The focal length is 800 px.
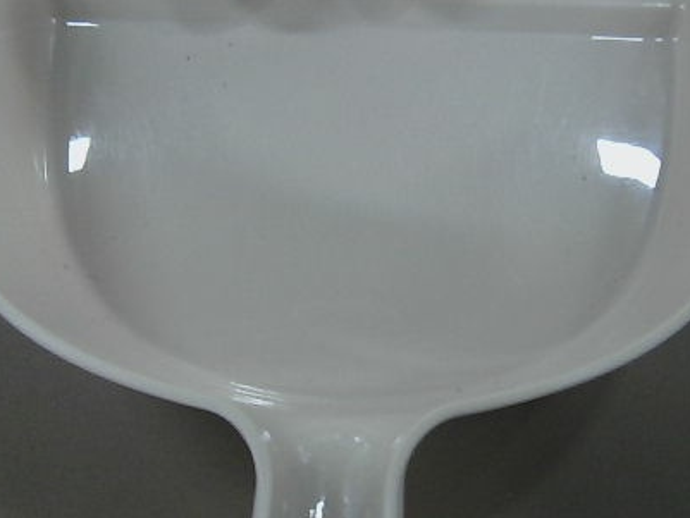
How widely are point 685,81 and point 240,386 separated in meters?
0.170

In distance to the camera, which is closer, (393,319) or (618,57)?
(393,319)

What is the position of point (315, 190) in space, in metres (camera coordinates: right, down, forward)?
(-0.009, -0.021, 0.252)

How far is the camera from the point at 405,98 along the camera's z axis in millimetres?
260

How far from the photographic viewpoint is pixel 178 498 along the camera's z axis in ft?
0.743

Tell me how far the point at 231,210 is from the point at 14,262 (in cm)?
6.3

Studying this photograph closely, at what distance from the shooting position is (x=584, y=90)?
0.258 m

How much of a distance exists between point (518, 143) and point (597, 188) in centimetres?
2.9

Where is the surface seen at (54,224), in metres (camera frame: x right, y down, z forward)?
(-0.087, -0.010, 0.246)

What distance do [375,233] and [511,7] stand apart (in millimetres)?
90

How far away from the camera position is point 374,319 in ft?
0.780

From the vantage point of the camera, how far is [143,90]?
0.868 feet

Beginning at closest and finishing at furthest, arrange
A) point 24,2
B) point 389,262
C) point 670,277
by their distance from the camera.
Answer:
point 670,277 → point 389,262 → point 24,2

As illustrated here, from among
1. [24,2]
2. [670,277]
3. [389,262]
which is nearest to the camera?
[670,277]

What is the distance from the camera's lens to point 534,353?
23.1cm

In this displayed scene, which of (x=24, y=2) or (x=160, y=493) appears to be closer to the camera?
(x=160, y=493)

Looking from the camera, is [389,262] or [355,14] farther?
[355,14]

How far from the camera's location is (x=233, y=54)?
0.267 meters

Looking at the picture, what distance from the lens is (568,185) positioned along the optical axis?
248 mm

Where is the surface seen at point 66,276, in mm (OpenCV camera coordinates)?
(-80, 5, 237)

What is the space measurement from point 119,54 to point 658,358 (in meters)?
0.196

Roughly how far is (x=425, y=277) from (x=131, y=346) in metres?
0.087

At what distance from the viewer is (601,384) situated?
230 millimetres
